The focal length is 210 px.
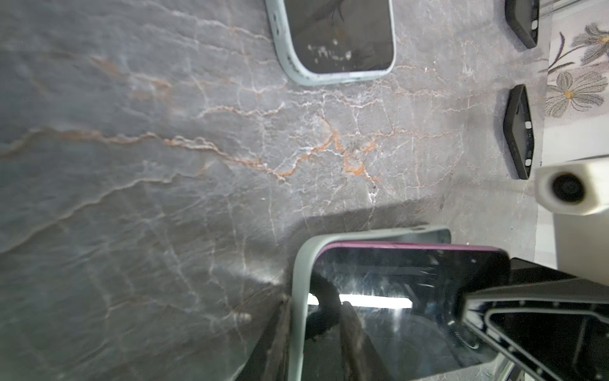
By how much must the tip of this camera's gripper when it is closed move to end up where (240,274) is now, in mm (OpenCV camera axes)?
(-28, -18, -8)

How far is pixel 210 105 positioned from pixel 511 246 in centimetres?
47.6

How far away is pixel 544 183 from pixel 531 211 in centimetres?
39.6

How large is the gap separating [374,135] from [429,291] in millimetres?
92

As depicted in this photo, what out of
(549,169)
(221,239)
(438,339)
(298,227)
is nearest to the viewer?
(221,239)

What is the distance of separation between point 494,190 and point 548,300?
0.675ft

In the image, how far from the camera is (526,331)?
0.123 metres

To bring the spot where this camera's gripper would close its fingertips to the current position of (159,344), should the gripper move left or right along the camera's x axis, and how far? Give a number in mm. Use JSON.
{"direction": "left", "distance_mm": 50}

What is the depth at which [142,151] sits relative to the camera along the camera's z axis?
0.066 meters

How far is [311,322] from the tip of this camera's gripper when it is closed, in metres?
0.005

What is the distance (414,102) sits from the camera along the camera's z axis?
15.6 cm

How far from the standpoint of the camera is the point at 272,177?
9.2cm

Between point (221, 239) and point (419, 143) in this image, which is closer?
point (221, 239)

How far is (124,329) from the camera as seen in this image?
0.214ft

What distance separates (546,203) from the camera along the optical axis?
157 millimetres

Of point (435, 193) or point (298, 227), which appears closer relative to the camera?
point (298, 227)

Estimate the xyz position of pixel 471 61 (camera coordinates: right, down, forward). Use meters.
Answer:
(0.161, -0.120, 0.215)

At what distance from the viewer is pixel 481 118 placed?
0.239m

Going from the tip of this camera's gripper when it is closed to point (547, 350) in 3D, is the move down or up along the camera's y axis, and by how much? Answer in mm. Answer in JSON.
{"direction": "down", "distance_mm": 35}

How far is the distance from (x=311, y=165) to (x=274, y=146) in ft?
0.070

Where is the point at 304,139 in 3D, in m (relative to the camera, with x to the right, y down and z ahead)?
(-0.004, -0.021, 0.101)

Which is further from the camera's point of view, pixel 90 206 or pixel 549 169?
pixel 549 169

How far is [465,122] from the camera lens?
21.3cm

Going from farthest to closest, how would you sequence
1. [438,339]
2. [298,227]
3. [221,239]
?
[438,339] → [298,227] → [221,239]

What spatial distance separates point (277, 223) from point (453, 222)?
189mm

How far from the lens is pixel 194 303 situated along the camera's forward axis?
0.077 m

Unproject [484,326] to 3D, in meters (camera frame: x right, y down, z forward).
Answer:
(0.105, 0.079, 0.129)
